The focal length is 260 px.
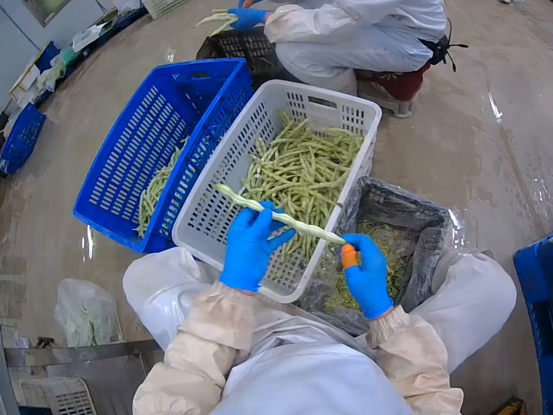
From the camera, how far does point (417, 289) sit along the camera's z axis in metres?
0.542

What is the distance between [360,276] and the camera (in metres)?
0.359

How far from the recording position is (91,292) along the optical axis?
100.3 centimetres

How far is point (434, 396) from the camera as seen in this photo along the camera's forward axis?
0.250m

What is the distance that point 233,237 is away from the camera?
39.1 cm

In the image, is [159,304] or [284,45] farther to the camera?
[284,45]

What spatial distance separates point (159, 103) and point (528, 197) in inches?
58.54

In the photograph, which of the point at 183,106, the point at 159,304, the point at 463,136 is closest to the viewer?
the point at 159,304

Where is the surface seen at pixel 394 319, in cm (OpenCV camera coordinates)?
(17.0, 16.2, 32.9)

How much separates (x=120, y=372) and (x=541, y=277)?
1333mm

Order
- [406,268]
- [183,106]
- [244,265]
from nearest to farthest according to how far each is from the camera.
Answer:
[244,265] < [406,268] < [183,106]

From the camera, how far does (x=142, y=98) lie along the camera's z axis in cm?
87.1

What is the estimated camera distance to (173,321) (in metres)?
0.429

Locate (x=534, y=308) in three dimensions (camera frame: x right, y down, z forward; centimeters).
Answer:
(81.7, 29.6, 47.9)

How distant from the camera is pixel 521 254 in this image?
540 millimetres

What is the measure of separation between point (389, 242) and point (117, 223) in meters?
0.981

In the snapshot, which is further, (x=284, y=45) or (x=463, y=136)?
(x=463, y=136)

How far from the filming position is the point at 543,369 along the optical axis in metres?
0.389

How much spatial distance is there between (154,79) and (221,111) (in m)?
0.424

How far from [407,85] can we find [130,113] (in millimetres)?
1002

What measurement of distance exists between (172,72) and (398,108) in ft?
2.929

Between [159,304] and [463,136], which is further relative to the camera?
[463,136]

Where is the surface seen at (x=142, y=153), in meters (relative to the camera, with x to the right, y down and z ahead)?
(-0.549, -0.228, 0.955)
